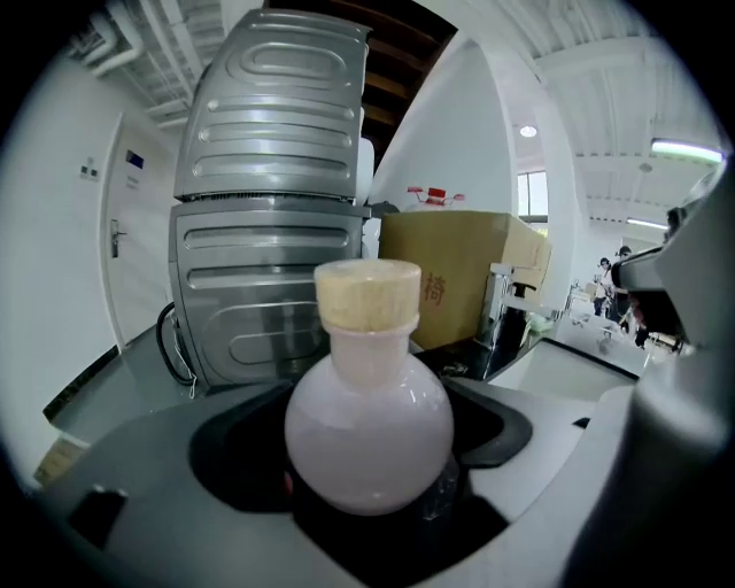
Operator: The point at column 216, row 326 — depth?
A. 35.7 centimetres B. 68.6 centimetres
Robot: A.
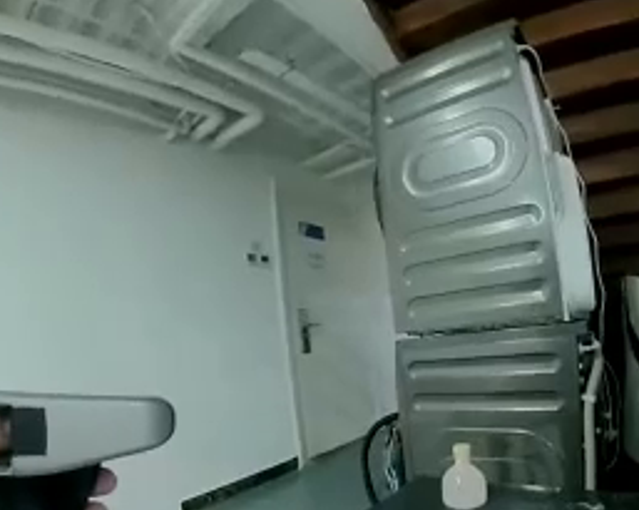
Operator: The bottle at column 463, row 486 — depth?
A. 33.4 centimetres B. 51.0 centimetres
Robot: B.
